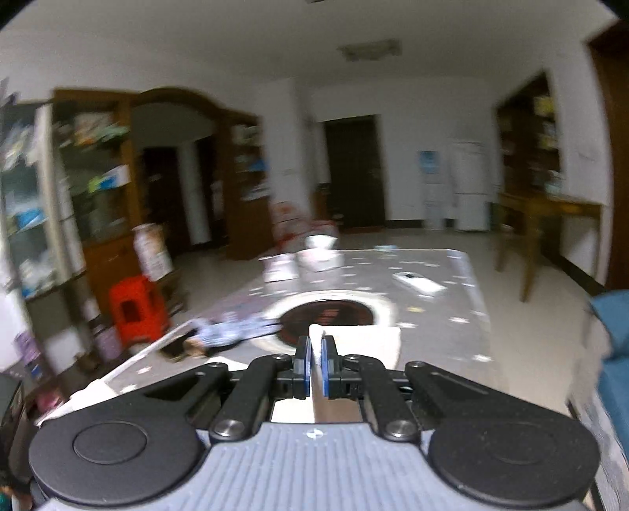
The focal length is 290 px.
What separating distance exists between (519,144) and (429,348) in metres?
4.237

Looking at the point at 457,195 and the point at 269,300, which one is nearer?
the point at 269,300

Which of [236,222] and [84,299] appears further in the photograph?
[236,222]

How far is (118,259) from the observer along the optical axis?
1.975 metres

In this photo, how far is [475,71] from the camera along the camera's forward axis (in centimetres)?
327.7

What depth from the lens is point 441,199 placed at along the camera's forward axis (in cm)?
441.2

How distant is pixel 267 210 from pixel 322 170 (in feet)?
4.423

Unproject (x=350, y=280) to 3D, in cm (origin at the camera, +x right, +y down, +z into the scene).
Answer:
(10.6, 2.4, 85.6)

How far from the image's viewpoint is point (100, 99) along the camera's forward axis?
5.364 feet

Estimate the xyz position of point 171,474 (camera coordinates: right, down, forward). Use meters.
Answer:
(-0.025, 0.036, 0.038)

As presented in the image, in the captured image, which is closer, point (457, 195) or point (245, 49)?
point (245, 49)

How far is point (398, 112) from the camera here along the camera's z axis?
165.00 inches

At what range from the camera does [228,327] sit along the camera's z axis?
1.997ft

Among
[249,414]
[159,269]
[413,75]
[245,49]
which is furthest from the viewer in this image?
[413,75]

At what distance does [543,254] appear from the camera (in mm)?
2663

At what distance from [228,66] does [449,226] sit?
4.192m

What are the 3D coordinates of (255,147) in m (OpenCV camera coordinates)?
(-0.899, -1.906, 4.151)

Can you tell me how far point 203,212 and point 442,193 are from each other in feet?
13.274

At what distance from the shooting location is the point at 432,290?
2.199ft

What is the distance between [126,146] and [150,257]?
108.2 cm

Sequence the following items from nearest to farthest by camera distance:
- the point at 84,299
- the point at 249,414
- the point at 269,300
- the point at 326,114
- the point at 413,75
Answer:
the point at 249,414 < the point at 269,300 < the point at 84,299 < the point at 413,75 < the point at 326,114

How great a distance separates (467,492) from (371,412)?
0.033 m

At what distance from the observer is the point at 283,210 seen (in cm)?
439.6
